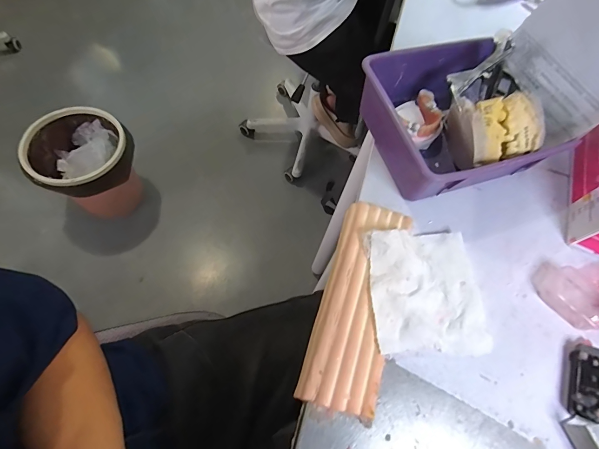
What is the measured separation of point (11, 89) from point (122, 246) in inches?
37.15

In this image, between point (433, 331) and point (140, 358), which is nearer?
point (433, 331)

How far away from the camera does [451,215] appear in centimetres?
35.3

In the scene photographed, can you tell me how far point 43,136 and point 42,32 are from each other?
3.109ft

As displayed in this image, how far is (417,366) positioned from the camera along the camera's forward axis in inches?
11.24

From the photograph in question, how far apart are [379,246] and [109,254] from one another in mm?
1115

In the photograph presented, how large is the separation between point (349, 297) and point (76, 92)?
5.710 ft

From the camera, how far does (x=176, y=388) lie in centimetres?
41.0

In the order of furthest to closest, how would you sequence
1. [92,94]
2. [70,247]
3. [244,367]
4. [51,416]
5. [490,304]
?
[92,94] > [70,247] > [244,367] > [490,304] > [51,416]

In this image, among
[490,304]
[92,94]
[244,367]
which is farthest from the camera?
[92,94]

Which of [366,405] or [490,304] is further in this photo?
[490,304]

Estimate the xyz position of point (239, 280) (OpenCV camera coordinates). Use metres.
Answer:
(-0.204, 0.189, 1.140)

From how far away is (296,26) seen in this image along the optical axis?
838 mm

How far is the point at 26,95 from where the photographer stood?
4.765ft

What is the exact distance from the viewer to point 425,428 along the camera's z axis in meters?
0.266

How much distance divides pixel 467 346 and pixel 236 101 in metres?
1.493

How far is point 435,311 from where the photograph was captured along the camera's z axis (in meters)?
0.305

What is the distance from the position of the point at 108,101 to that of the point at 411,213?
1.628 m

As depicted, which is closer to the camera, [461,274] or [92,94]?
[461,274]

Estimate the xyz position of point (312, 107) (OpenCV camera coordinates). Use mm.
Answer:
(50, -458, 1305)

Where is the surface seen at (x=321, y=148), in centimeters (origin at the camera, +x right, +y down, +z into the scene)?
(9.1, -32.0, 140.2)

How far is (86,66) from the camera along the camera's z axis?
1.563 m

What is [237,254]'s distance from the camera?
1160mm
